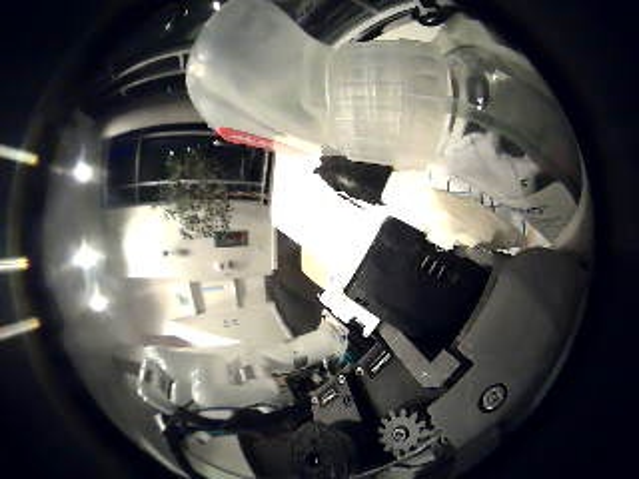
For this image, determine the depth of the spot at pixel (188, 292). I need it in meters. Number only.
2.75
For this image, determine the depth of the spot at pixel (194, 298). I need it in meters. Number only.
2.89
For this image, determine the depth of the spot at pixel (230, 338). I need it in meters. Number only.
2.82
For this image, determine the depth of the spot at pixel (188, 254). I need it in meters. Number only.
2.58
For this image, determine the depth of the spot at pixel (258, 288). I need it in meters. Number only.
3.68
